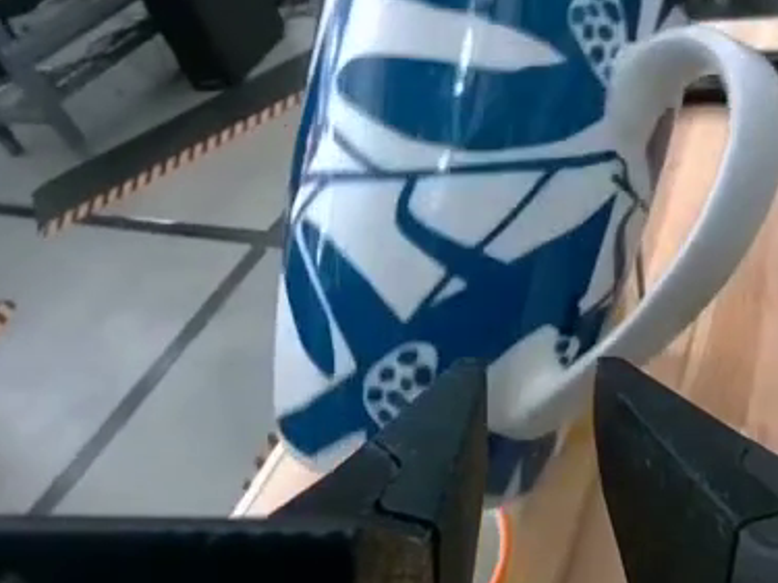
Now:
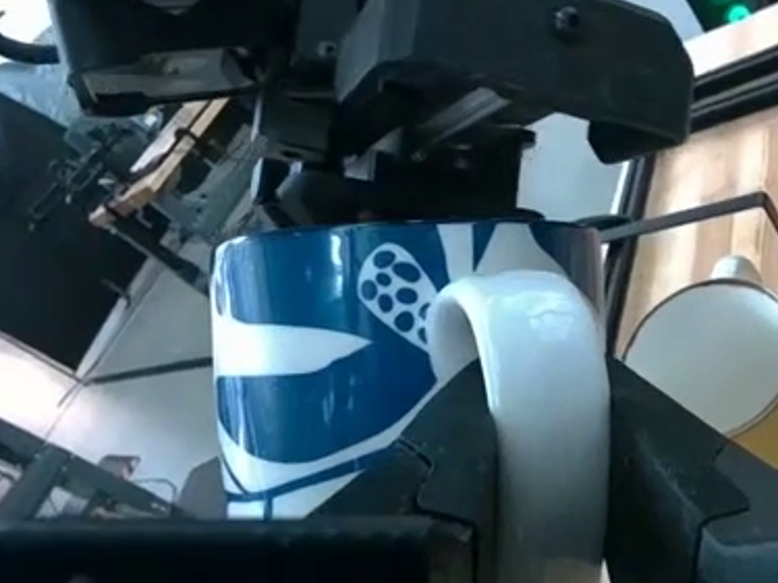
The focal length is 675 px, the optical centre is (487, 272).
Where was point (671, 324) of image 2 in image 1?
hidden
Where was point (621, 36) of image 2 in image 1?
moved
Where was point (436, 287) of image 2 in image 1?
moved
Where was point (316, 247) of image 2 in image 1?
moved
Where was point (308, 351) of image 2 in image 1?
moved
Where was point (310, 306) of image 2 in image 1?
moved
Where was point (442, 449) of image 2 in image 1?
on the gripper
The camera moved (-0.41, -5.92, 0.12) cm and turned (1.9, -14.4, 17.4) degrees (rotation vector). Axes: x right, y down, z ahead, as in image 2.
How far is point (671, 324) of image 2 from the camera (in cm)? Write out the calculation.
Same point in image 1: hidden, so can't triangulate
Depth ≈ 37.1 cm
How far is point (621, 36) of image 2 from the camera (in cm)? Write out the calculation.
Same point in image 1: it moved, so can't triangulate
Depth ≈ 13.6 cm
